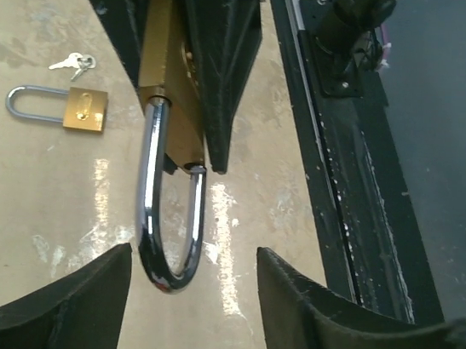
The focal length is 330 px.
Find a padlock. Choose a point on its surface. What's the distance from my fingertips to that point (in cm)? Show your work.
Where the fingertips would meet: pixel (193, 255), depth ≈ 14.8 cm
Padlock: pixel (85, 104), depth ≈ 40.1 cm
Ahead = object depth − fingertip depth = 40.1 − 14.8 = 25.3 cm
Right of the fingertips ≈ -14.5 cm
Down from the fingertips ≈ -14.2 cm
Total distance = √(ahead² + right² + down²) = √(25.3² + (-14.5)² + (-14.2)²) = 32.4 cm
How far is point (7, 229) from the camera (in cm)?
35.2
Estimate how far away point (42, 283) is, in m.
0.342
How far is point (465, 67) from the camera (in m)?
0.580
